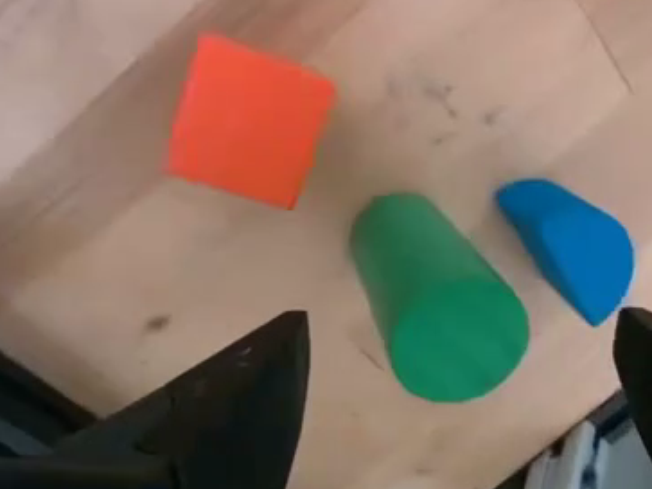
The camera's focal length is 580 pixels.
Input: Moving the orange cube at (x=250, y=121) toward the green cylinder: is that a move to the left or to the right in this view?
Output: right
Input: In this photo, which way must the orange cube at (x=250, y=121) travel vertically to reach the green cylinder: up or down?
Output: down
